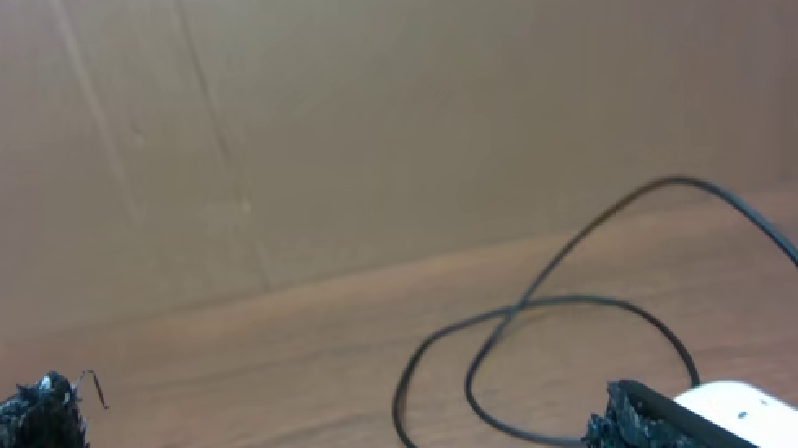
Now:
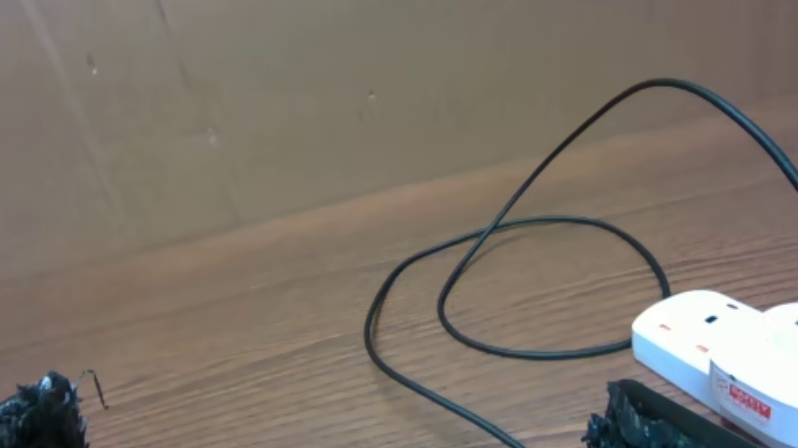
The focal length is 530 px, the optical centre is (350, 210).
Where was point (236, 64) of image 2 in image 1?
[273, 137]
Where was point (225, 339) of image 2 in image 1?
[253, 409]
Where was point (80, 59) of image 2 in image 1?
[127, 130]
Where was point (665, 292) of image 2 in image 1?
[694, 381]
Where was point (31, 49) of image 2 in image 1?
[83, 120]
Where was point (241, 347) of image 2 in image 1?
[269, 419]
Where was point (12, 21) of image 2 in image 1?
[68, 95]
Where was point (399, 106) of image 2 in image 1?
[427, 181]
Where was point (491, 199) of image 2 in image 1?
[516, 275]
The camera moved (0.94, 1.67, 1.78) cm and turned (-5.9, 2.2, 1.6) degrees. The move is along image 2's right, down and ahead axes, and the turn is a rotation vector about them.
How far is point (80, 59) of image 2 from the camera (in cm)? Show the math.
In image 1: (127, 130)
Lens distortion: small
Corrected for the turn = (127, 130) rotated by (5.9, -2.2, -1.6) degrees = (95, 78)
Shift in y = 78 − 59 = 19 px
Pixels from centre = 78 − 210 = -132 px
Depth = (focal length × move down − pixels from centre × move ahead) ÷ shift = (530 × 1.67 − (-132) × 1.78) ÷ 19 = (885.1 − (-234.96)) ÷ 19 = 1120.06 ÷ 19 = 59.0 cm
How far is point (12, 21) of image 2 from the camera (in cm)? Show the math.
In image 1: (68, 95)
Lens distortion: small
Corrected for the turn = (68, 95) rotated by (5.9, -2.2, -1.6) degrees = (29, 42)
Shift in y = 42 − 21 = 21 px
Pixels from centre = 42 − 210 = -168 px
Depth = (focal length × move down − pixels from centre × move ahead) ÷ shift = (530 × 1.67 − (-168) × 1.78) ÷ 21 = (885.1 − (-299.04)) ÷ 21 = 1184.14 ÷ 21 = 56.4 cm
